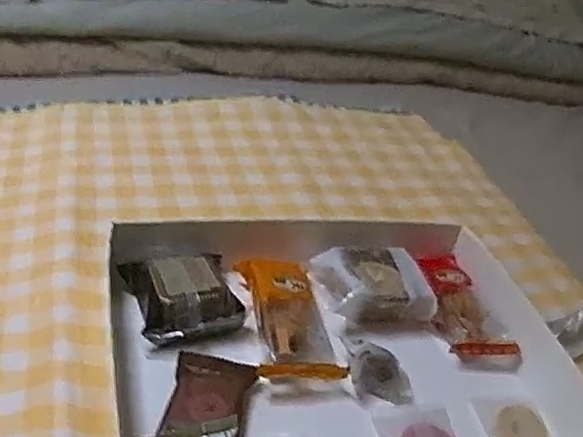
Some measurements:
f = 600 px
If a gripper meant to grasp the rightmost of the orange pack at (288,319) or the dark pack at (183,294) in the image slipped onto the other one, which did it end up grasping? Answer: the dark pack
Someone behind the camera is looking at the dark pack at (183,294). Which way should they turn their head to see the orange pack at (288,319), right or left? Answer: right
